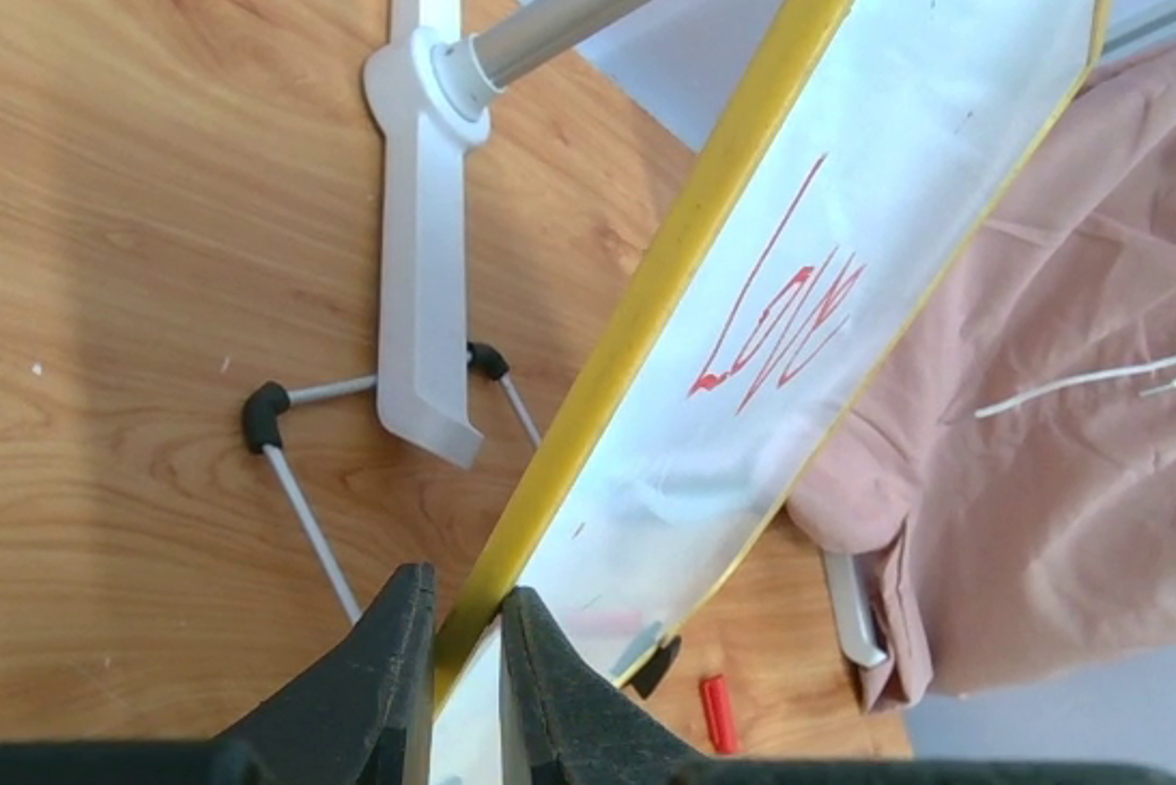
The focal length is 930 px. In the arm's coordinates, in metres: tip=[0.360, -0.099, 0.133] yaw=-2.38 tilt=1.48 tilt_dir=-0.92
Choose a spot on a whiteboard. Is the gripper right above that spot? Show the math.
Whiteboard: at (927, 54)
Going straight down, the gripper lands at: (467, 598)
Gap right in the picture ≈ 0.001 m
Gap up in the picture ≈ 0.062 m
Picture right, in the arm's axes = (cos(yaw), sin(yaw)) = (cos(-2.38), sin(-2.38)) = (-0.724, -0.690)
Picture up, in the arm's axes = (-sin(yaw), cos(yaw)) = (0.690, -0.724)
Move = gap right * picture right + gap up * picture up = 0.001 * (-0.724, -0.690) + 0.062 * (0.690, -0.724) = (0.042, -0.046) m
Goal = tip + move = (0.360, -0.099) + (0.042, -0.046) = (0.402, -0.145) m
Length of the move = sqrt(0.042^2 + (-0.046)^2) = 0.062 m
Lined up (within 0.02 m)? 0.062 >= 0.02, so no
